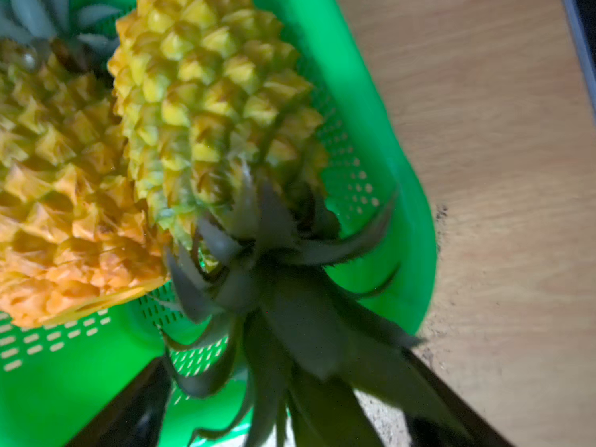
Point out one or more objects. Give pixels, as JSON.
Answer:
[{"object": "crown", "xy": [282, 277]}]

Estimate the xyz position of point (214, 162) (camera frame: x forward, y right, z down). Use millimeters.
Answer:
(91, -29, -20)

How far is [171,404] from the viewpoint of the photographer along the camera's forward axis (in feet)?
0.438

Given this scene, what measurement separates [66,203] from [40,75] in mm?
79

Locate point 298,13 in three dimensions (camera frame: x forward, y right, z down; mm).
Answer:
(134, 0, -99)

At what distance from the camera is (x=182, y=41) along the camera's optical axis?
0.330 ft

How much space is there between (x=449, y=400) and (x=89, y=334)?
0.699ft

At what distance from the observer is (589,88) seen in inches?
8.23

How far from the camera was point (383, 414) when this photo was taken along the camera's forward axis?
8.15 inches

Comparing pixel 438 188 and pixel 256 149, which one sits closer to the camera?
pixel 256 149

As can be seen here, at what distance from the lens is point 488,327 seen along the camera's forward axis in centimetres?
20.6

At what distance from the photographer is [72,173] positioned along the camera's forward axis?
124 mm

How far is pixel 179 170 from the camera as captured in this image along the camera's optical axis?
0.310ft

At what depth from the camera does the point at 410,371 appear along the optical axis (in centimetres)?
7.4

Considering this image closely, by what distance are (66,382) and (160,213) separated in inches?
5.24

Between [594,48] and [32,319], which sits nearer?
[32,319]

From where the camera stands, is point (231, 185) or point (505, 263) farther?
point (505, 263)

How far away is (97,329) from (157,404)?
0.138m
